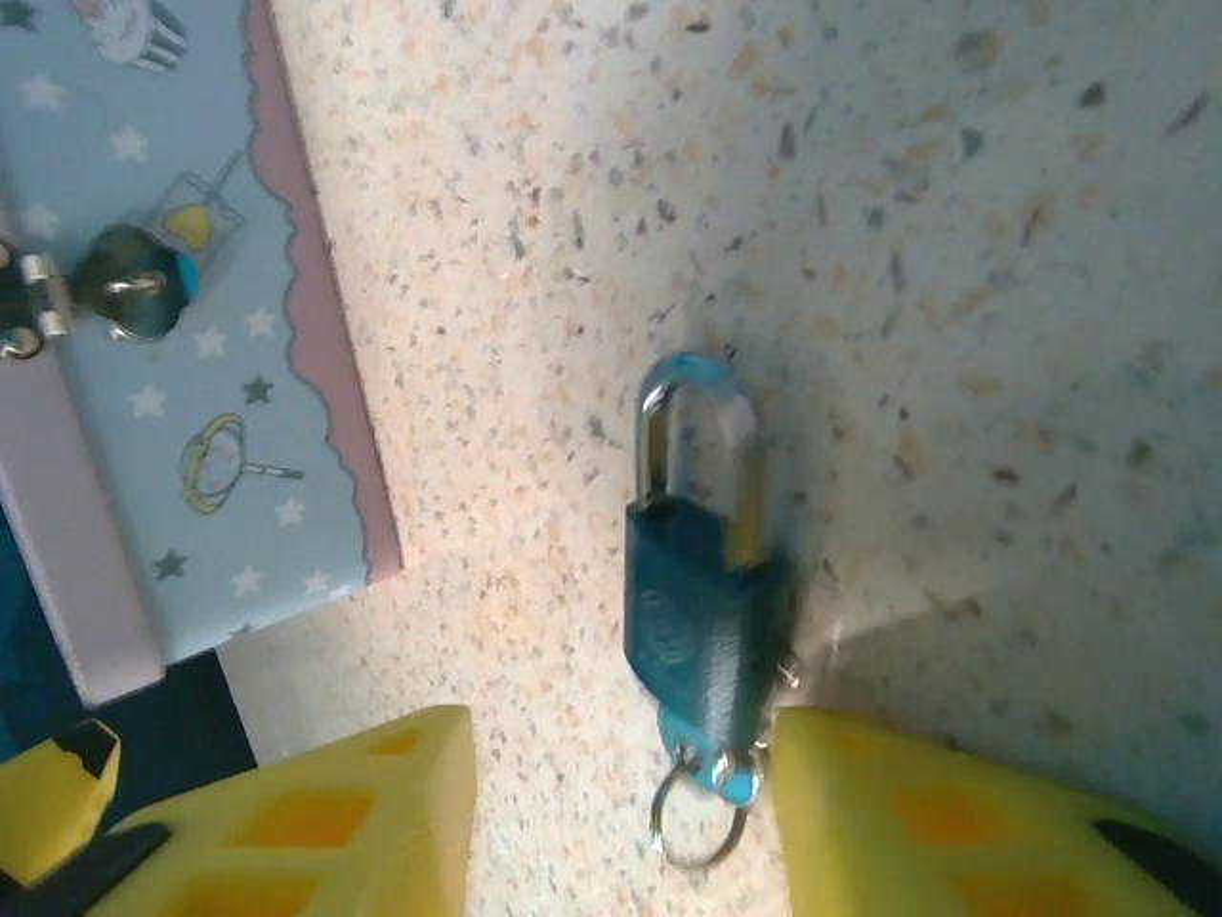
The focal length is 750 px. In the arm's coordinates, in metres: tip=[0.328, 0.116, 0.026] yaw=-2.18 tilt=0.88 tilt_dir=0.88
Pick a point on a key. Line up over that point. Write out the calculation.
Key: pixel (724, 763)
Going straight down, the gripper lands at: (672, 715)
Offset right in the picture ~ 0.008 m
Offset up in the picture ~ -0.004 m
Picture right, in the arm's axes = (cos(yaw), sin(yaw)) = (cos(-2.18), sin(-2.18)) = (-0.572, -0.820)
Picture up, in the arm's axes = (-sin(yaw), cos(yaw)) = (0.820, -0.572)
Move = offset right * picture right + offset up * picture up = 0.008 * (-0.572, -0.820) + (-0.004) * (0.820, -0.572) = (-0.008, -0.004) m
New position = tip + move = (0.328, 0.116) + (-0.008, -0.004) = (0.320, 0.112) m
Distance to move = sqrt((-0.008)**2 + (-0.004)**2) = 0.009 m
Lined up before moving (within 0.02 m)? 0.009 < 0.02, so yes
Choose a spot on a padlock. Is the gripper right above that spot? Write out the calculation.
Padlock: pixel (697, 612)
Going straight down, the gripper lands at: (672, 715)
Offset right in the picture ~ 0.003 m
Offset up in the picture ~ 0.017 m
Picture right, in the arm's axes = (cos(yaw), sin(yaw)) = (cos(-2.18), sin(-2.18)) = (-0.572, -0.820)
Picture up, in the arm's axes = (-sin(yaw), cos(yaw)) = (0.820, -0.572)
Move = offset right * picture right + offset up * picture up = 0.003 * (-0.572, -0.820) + 0.017 * (0.820, -0.572) = (0.012, -0.012) m
New position = tip + move = (0.328, 0.116) + (0.012, -0.012) = (0.340, 0.104) m
Distance to move = sqrt(0.012**2 + (-0.012)**2) = 0.017 m
Lined up (within 0.02 m)? 0.017 < 0.02, so yes
